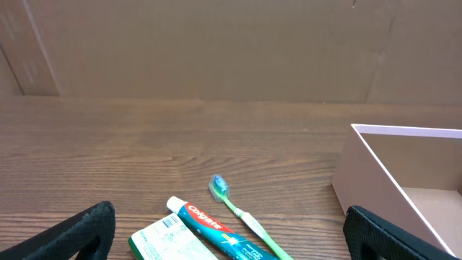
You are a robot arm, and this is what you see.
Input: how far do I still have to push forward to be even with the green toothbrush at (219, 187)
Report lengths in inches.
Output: Approx. 7.2 in.
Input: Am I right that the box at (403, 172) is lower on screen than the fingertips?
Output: No.
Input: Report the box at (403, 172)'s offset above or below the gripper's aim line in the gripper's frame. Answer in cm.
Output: 13.2 cm down.
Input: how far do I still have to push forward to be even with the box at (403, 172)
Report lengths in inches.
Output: Approx. 8.2 in.
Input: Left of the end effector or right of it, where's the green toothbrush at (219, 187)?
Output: Left.
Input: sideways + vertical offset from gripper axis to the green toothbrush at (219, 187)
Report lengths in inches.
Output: 0.6 in left; 5.4 in down.
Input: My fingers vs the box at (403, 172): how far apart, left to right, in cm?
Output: 25.1 cm right.
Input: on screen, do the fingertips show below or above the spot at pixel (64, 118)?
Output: Below.
